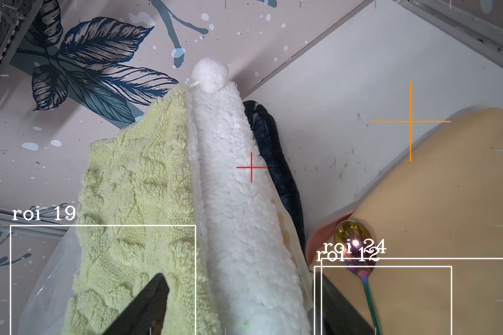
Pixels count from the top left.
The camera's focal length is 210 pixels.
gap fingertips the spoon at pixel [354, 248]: 18.0 cm
